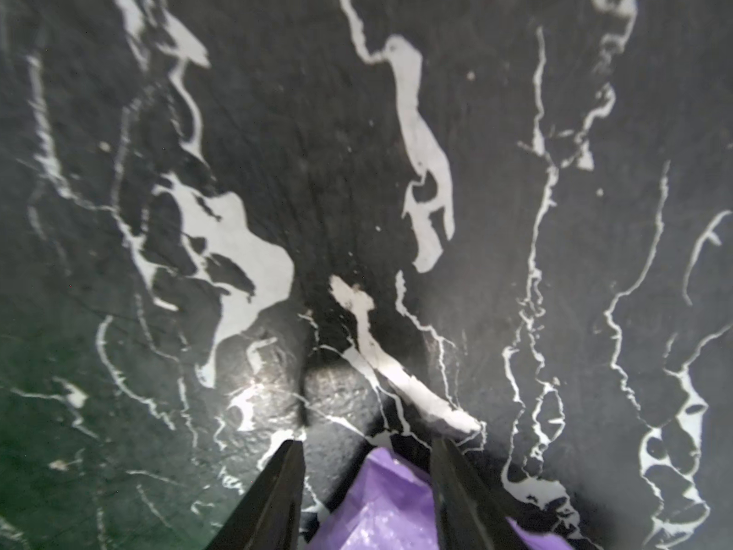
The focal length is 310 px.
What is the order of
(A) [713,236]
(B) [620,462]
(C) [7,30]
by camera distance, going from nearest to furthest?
1. (C) [7,30]
2. (A) [713,236]
3. (B) [620,462]

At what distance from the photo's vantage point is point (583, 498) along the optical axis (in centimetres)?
12.7

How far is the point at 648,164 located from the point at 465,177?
0.165 ft

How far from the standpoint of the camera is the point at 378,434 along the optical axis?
10.8 cm

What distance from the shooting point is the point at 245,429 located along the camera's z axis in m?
0.104

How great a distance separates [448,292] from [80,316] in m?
0.105

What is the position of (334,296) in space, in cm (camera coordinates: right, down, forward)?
(-0.9, 0.6, 9.0)

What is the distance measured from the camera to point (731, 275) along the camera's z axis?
95 millimetres

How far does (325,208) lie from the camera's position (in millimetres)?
81

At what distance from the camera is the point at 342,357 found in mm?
97

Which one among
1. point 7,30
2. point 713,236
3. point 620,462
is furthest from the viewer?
point 620,462

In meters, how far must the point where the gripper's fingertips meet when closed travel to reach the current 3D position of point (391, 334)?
0.035

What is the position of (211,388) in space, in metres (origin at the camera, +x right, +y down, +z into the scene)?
(-0.049, 0.034, 0.098)

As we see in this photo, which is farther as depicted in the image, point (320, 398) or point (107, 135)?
point (320, 398)

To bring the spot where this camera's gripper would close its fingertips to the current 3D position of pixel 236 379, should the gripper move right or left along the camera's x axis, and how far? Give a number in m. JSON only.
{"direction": "left", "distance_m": 0.042}

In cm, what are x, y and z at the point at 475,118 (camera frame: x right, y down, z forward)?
(2.7, -3.6, 7.6)

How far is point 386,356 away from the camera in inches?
3.84

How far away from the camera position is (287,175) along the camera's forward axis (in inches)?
3.07

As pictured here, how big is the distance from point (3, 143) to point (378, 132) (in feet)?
0.285

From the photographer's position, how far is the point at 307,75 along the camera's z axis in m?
0.071

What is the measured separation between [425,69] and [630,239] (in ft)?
0.244

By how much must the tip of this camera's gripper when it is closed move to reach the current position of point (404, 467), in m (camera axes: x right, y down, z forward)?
(0.011, 0.009, 0.008)

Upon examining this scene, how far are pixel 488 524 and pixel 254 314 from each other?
7.4 centimetres

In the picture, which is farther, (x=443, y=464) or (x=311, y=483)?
(x=311, y=483)

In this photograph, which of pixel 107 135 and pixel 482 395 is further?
pixel 482 395

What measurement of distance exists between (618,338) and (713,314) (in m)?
0.032

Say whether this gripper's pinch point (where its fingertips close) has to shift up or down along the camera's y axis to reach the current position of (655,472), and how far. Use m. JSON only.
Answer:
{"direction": "down", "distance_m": 0.023}
